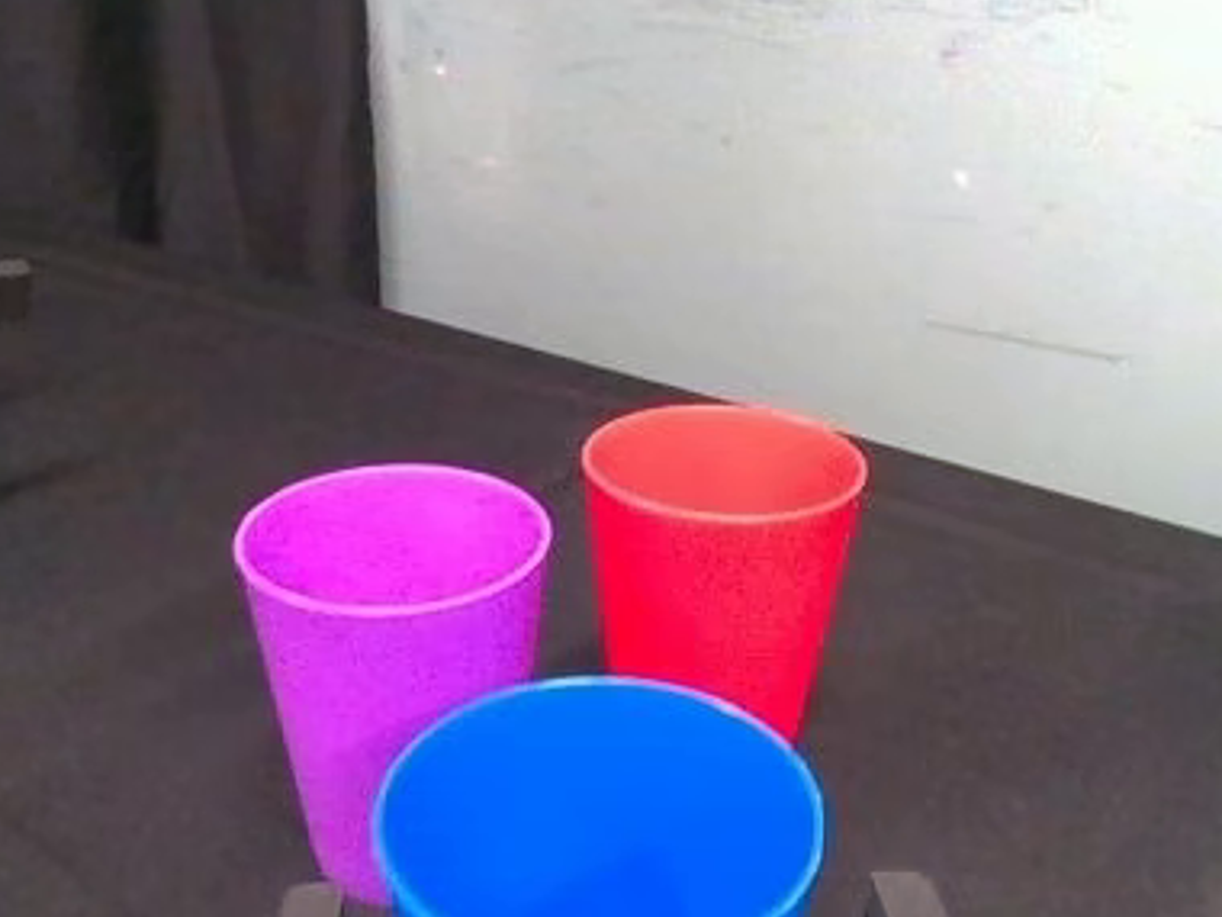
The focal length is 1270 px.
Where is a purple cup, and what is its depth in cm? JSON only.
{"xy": [390, 574], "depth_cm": 29.3}
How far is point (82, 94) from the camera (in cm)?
87.1
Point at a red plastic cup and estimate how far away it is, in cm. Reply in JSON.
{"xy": [725, 590], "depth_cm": 26.8}
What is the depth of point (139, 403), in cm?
53.6
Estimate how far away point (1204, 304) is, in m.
0.669
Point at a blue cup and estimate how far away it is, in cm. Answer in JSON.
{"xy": [596, 841], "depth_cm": 21.8}
